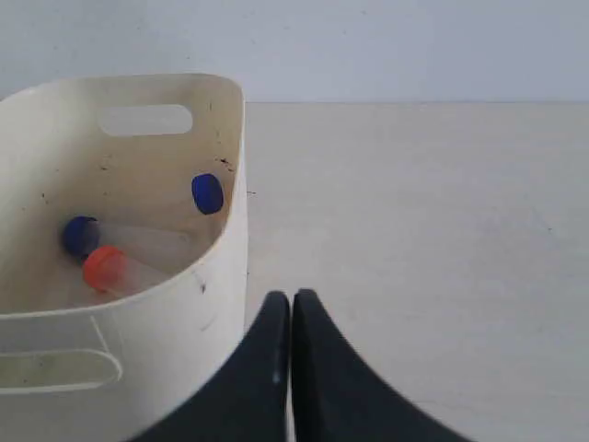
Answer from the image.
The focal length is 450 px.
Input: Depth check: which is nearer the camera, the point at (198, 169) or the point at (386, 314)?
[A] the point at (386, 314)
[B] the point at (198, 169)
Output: A
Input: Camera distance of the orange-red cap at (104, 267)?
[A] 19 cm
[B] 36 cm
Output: B
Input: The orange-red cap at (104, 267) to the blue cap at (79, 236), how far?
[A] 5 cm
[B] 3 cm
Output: A
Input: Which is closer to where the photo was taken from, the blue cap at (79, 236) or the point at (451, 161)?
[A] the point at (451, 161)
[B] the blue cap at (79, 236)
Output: B
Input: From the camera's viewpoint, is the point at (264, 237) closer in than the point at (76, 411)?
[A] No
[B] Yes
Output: A
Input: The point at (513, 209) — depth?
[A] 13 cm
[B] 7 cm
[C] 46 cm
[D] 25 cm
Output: C
